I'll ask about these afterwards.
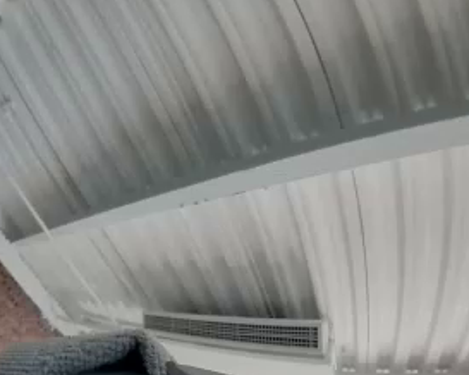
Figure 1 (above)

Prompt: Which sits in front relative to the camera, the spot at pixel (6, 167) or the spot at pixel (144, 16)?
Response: The spot at pixel (144, 16)

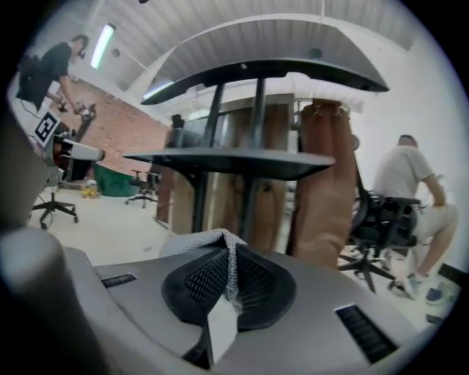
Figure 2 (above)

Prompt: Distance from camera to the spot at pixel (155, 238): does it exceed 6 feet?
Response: No

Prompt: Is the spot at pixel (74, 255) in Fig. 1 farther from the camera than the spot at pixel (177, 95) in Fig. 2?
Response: Yes

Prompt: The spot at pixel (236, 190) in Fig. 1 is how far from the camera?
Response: 4.1 feet

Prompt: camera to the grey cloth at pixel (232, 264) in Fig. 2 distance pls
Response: 0.3 feet

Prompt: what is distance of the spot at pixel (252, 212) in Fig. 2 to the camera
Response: 1.3 feet

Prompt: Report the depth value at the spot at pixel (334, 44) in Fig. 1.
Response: 3.3 feet

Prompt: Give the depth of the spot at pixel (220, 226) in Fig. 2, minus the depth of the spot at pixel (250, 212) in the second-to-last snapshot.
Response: -3.0 feet

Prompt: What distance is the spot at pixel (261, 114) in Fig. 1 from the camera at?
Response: 3.9 feet

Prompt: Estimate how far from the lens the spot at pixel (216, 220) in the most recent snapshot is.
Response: 1.9 feet

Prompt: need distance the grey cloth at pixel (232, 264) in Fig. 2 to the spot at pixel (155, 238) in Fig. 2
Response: 3.9 feet

